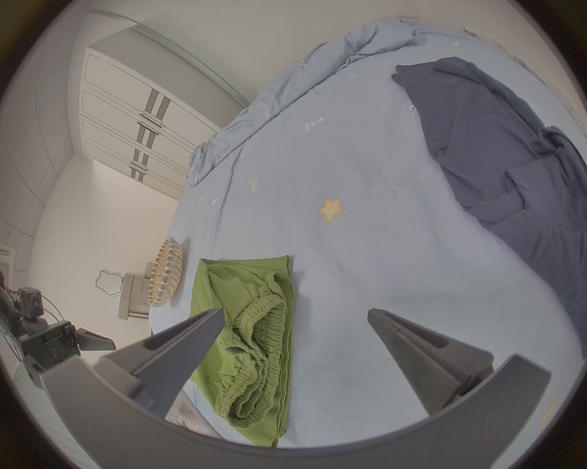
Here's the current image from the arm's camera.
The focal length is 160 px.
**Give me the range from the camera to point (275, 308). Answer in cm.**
17.9cm

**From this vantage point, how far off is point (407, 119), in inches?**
7.0in

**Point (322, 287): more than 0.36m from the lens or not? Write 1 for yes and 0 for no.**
0

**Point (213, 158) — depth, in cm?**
71.5cm

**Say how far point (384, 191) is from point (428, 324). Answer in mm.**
151mm

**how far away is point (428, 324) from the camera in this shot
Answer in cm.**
10.3cm

